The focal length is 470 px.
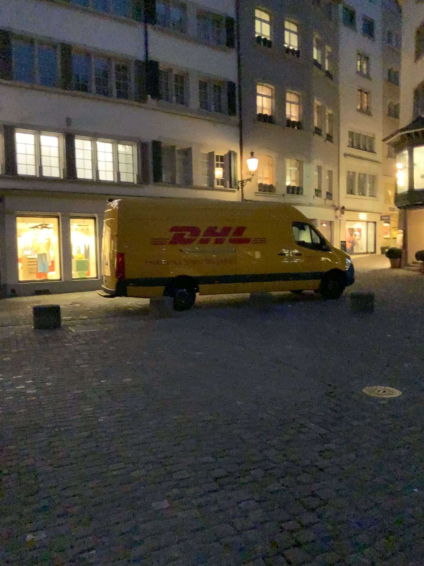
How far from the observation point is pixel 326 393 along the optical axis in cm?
415

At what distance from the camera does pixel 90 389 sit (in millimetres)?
4492

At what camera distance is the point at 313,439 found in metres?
3.18

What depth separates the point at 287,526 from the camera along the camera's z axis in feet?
7.33

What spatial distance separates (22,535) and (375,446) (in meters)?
2.13

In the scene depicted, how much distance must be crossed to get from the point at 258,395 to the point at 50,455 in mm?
1848

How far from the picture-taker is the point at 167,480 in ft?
8.83

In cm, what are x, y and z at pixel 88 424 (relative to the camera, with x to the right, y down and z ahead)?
(-94, 113, 359)

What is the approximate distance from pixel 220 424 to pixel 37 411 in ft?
5.21

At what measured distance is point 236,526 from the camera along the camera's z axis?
2.25 metres

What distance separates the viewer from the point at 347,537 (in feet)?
7.03

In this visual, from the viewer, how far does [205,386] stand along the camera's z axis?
450cm

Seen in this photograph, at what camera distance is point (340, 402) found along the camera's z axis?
3902 millimetres

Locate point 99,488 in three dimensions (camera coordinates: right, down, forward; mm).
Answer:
(-626, 1185, 2621)

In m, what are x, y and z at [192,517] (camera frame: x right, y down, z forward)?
(-0.09, 1.19, 2.32)
